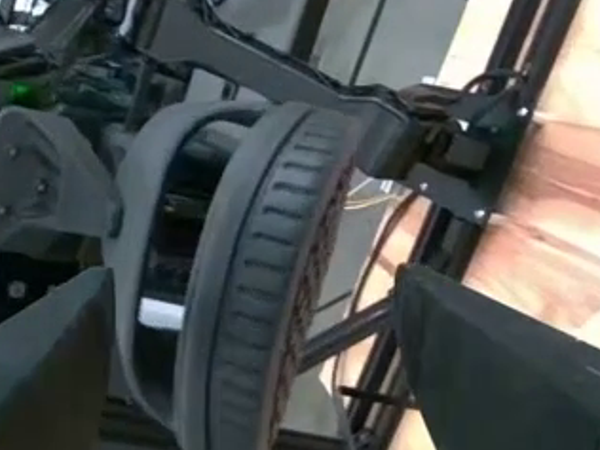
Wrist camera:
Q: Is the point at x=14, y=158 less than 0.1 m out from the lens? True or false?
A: false
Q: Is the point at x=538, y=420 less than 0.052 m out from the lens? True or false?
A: false
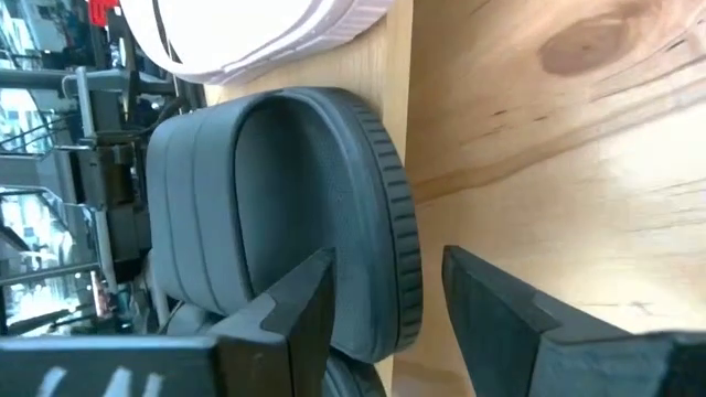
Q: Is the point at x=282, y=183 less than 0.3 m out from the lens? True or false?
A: true
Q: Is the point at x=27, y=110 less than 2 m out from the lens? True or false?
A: false
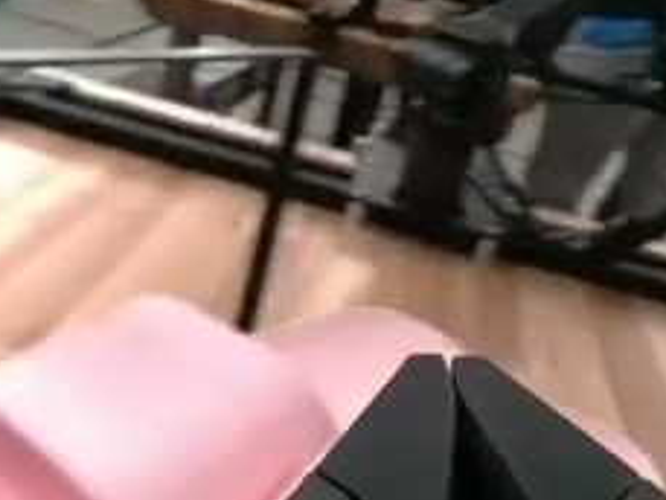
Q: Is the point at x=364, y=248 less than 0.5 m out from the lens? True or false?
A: false
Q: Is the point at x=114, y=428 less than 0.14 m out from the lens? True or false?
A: false
